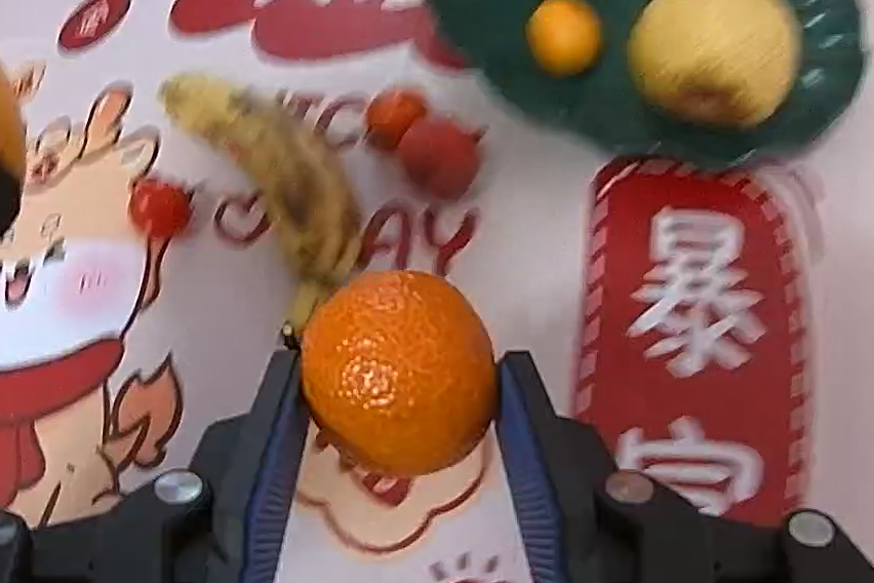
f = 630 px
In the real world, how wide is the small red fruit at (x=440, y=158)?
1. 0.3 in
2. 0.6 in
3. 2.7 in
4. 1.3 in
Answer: 4.
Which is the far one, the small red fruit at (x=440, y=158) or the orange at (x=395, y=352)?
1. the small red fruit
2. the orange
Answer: 1.
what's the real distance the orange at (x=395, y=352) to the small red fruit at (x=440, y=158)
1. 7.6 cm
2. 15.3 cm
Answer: 2.
